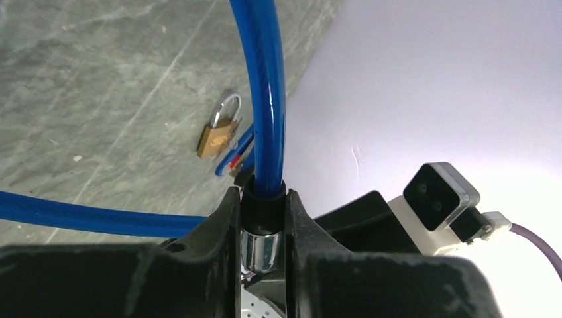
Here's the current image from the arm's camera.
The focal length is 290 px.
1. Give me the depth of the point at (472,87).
Looks like 58.8 cm.
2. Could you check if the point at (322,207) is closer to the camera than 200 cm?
Yes.
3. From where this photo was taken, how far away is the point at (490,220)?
20.3 cm, roughly.
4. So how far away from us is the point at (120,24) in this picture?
Estimated at 20.4 cm.
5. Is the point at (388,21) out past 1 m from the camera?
No.
